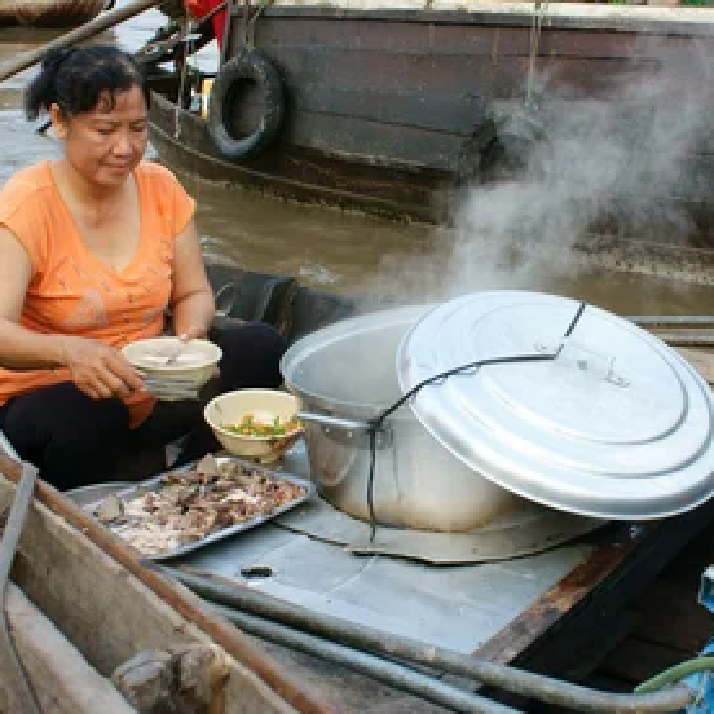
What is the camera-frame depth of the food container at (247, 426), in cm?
307.2
